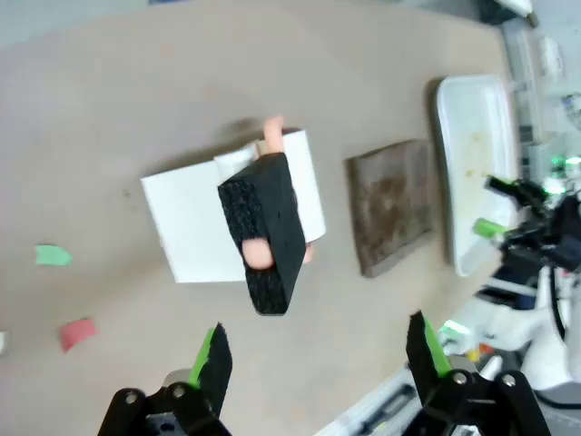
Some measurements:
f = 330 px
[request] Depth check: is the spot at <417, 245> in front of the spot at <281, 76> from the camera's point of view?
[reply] No
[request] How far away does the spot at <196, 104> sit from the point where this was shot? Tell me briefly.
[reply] The depth of the spot at <196, 104> is 28.5 cm.
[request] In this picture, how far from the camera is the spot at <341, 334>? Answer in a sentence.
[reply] Relative to the camera, the spot at <341, 334> sits at a depth of 43.4 cm.
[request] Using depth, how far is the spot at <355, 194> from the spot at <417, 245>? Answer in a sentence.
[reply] Measured point to point, the spot at <355, 194> and the spot at <417, 245> are 15.5 cm apart.
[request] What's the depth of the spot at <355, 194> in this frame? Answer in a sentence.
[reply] The distance between the lens and the spot at <355, 194> is 39.8 cm.
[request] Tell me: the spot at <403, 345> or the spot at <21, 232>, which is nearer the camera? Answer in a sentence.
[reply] Between the spot at <403, 345> and the spot at <21, 232>, the one closer to the camera is the spot at <21, 232>.
